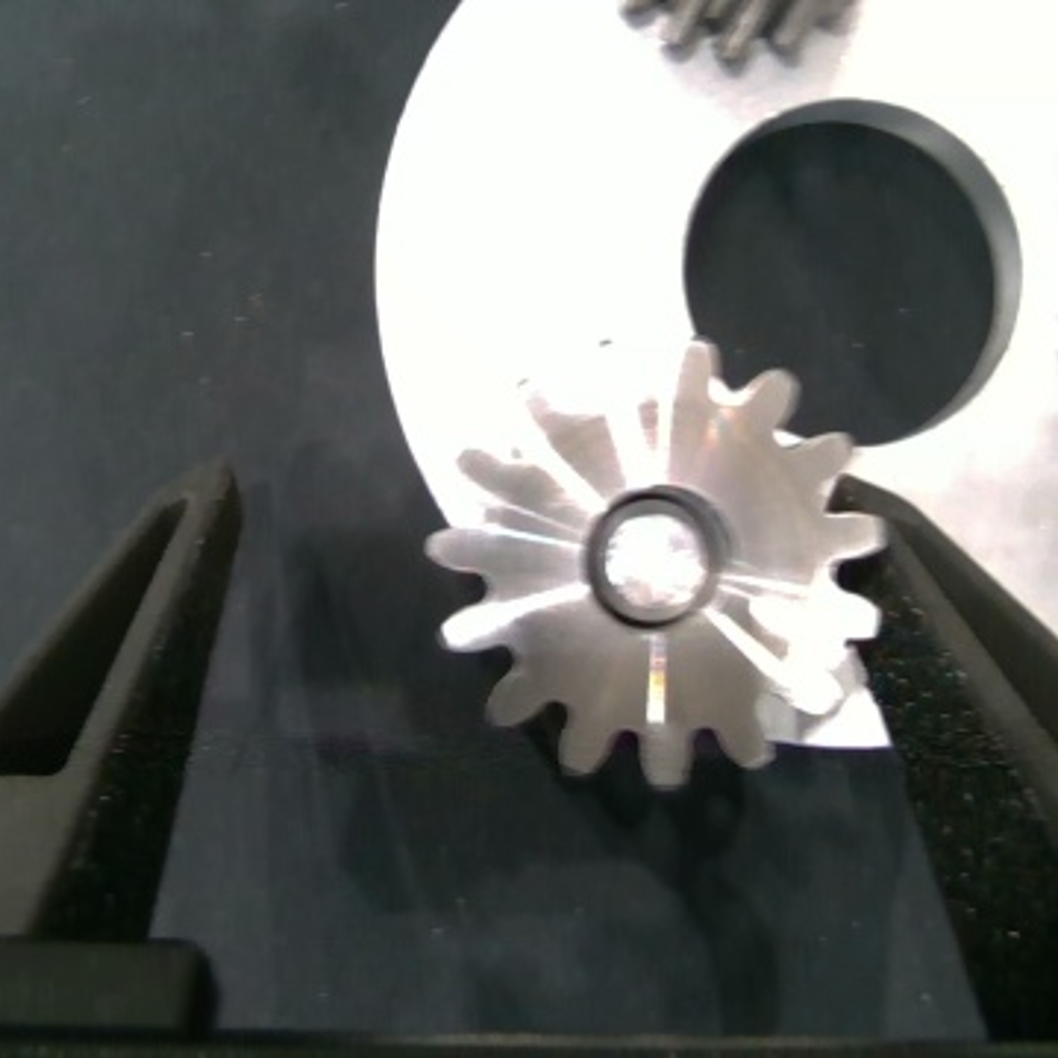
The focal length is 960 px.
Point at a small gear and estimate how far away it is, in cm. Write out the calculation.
Position in the image: (659, 548)
Edge pixels: (441, 638), (862, 514)
Size in the image = √((862 − 441)² + (638 − 514)²) = 439 px
True size ≈ 4.8 cm
Depth = focal length × true size / size in the image = 960 × 4.8 / 439 = 10.5 cm
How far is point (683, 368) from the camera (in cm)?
10.4
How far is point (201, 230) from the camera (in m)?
0.140
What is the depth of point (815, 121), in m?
0.144
